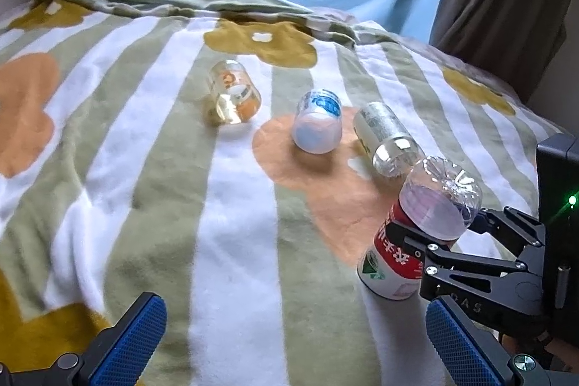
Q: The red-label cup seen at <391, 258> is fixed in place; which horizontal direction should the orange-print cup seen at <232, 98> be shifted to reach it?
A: right
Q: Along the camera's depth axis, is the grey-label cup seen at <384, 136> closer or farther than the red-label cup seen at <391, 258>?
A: farther
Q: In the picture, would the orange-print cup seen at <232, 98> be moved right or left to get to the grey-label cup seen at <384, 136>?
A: right
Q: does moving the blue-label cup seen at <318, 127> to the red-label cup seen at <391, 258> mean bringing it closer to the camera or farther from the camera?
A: closer
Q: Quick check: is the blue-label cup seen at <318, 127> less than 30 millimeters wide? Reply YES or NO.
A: NO
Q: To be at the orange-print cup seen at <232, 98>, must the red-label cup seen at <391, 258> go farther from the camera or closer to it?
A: farther
